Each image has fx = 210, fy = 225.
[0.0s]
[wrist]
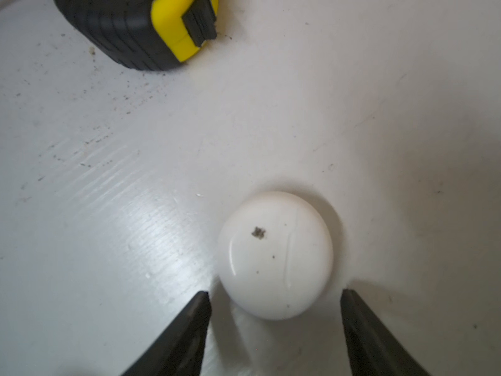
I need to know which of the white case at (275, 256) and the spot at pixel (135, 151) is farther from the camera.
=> The more distant is the spot at pixel (135, 151).
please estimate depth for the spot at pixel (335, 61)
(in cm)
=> Around 10.8 centimeters.
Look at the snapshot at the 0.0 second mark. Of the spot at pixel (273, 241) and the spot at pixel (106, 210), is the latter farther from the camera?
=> Yes.
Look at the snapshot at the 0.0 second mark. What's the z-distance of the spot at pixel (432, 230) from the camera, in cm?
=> 9.5 centimeters from the camera.
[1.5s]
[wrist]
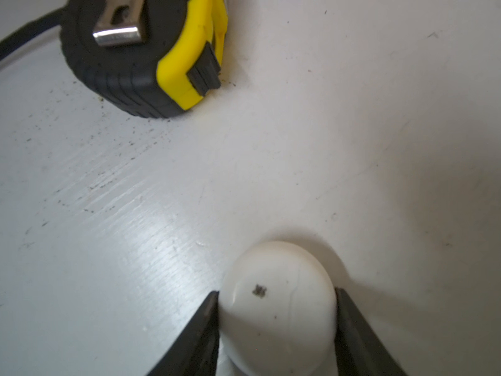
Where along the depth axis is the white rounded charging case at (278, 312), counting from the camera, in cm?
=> Roughly 8.5 centimeters.
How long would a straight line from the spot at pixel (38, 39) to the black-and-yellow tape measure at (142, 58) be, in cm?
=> Around 10.3 centimeters, point to point.
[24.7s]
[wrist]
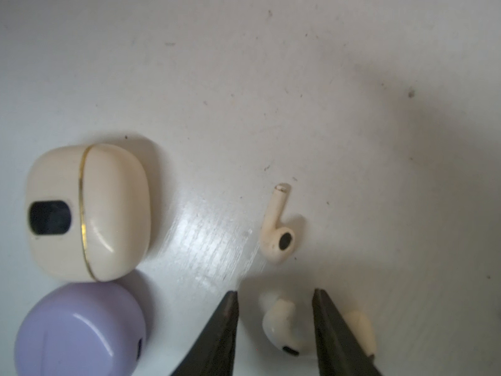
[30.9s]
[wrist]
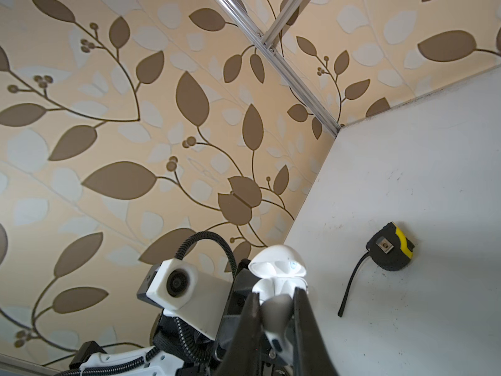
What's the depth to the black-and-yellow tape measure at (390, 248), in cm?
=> Looks like 34.7 centimeters.
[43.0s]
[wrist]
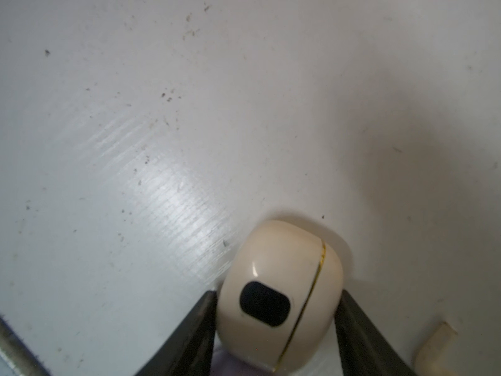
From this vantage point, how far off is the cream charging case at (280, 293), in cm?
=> Depth: 7.9 centimeters.
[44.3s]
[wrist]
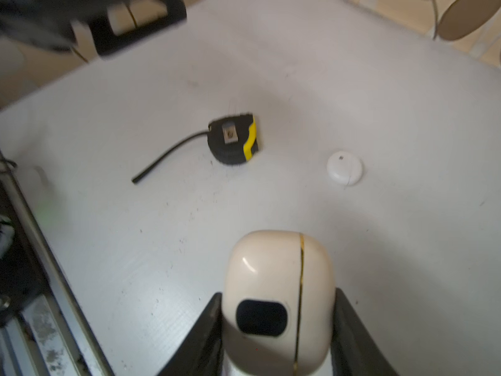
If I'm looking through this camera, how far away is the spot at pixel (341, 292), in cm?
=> That's 8.6 centimeters.
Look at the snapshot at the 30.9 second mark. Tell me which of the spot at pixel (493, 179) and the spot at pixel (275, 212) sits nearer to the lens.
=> The spot at pixel (493, 179) is the nearer one.
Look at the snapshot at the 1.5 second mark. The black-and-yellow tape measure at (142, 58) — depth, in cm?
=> Roughly 9.5 centimeters.
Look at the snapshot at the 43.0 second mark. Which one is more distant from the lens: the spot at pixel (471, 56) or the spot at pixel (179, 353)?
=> The farther one is the spot at pixel (471, 56).
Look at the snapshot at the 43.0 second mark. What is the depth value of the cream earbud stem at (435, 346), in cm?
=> The camera is 9.2 centimeters from the cream earbud stem at (435, 346).
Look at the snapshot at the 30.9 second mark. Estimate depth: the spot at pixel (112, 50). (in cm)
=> Depth: 60.2 centimeters.
